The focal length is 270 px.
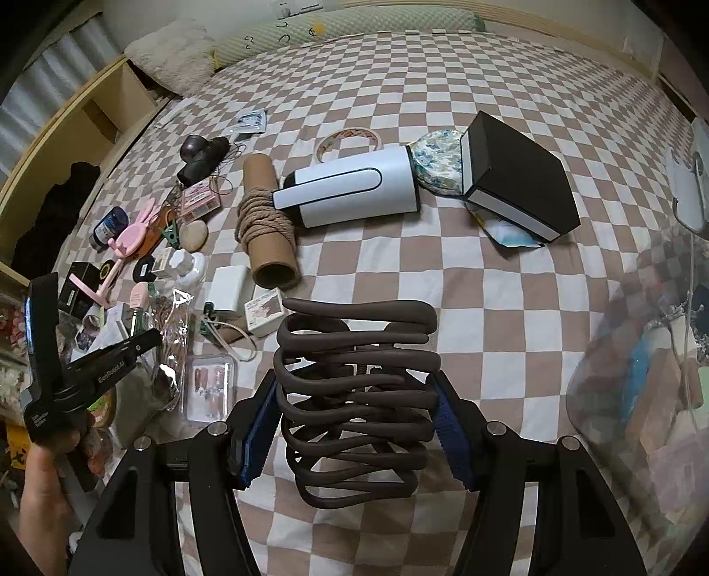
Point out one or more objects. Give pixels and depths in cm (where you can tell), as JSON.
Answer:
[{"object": "checked bed", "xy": [488, 310], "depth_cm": 21.1}, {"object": "rounded transparent container", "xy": [637, 376]}]

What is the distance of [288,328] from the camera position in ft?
0.336

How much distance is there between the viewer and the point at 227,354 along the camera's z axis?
244 millimetres

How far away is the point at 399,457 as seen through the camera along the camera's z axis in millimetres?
93

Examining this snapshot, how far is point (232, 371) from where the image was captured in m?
0.237

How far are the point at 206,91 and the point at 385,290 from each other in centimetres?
82.8

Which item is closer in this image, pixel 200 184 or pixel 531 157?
pixel 531 157

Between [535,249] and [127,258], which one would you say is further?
[127,258]

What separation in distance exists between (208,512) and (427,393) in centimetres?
7.8

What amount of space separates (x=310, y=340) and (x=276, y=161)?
33.4cm

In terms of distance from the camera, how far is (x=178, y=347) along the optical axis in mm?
242

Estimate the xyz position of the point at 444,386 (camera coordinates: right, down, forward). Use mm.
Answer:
(32, 30, 94)

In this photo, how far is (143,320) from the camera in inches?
11.28

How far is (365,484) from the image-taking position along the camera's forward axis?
99 mm

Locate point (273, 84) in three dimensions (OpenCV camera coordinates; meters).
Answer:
(-0.193, -0.509, 0.460)

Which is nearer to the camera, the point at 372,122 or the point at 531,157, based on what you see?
the point at 531,157

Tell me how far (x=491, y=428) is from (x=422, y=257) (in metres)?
0.189

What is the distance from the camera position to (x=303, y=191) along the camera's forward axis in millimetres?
232
